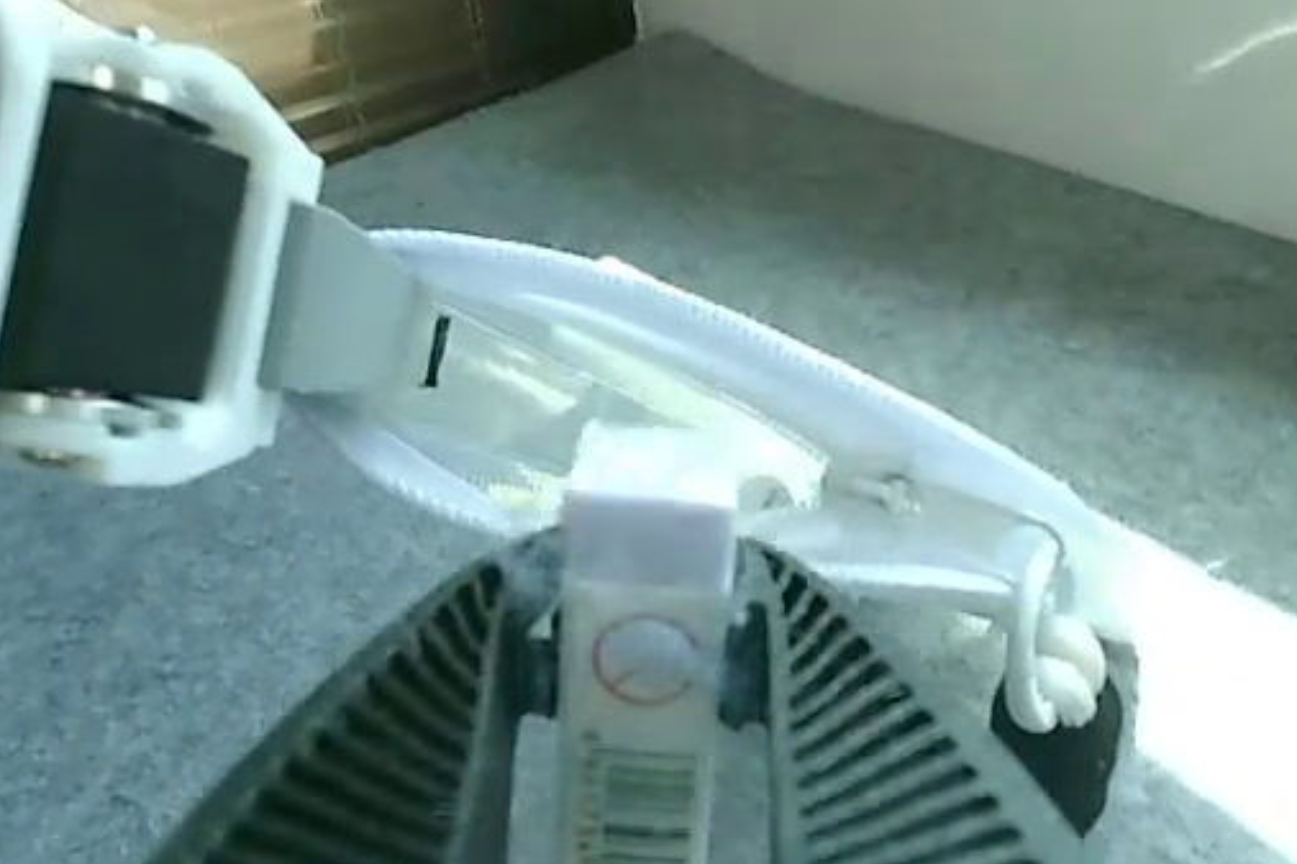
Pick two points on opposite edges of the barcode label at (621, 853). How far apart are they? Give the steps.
Real size: about 1.3 cm
Opposite edges: (576, 850), (696, 859)
Apparent size = sqrt((696 - 576)^2 + (859 - 850)^2) = 120 px
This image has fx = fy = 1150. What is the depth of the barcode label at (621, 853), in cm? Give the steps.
Distance from the camera = focal length * real size / apparent size = 1150 * 1.3 / 120 = 12.5 cm
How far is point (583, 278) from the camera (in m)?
0.180
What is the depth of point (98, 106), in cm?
12.1
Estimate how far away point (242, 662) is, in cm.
34.6
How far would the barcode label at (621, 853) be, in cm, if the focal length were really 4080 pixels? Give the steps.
Distance from the camera = focal length * real size / apparent size = 4080 * 1.3 / 120 = 44.2 cm
